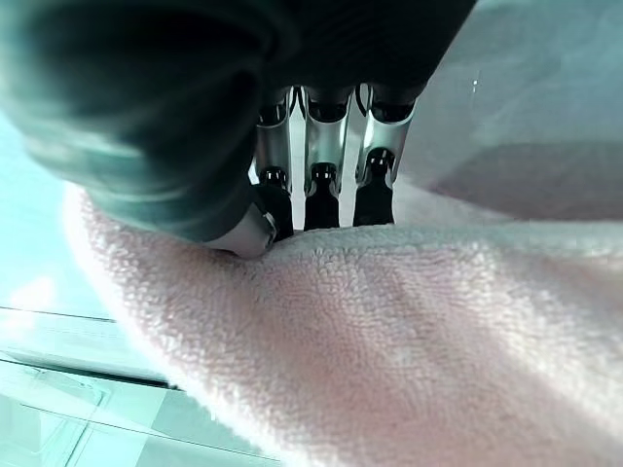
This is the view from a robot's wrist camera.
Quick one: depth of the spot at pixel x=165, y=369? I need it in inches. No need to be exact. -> Approx. 3 inches
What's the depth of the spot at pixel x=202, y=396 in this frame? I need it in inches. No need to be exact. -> Approx. 3 inches
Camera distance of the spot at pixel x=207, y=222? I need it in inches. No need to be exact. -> Approx. 3 inches
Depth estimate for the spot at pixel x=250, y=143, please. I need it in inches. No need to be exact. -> Approx. 3 inches
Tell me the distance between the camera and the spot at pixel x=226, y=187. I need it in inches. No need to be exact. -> Approx. 3 inches
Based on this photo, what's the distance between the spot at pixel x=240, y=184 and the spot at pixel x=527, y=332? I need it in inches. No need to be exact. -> Approx. 4 inches
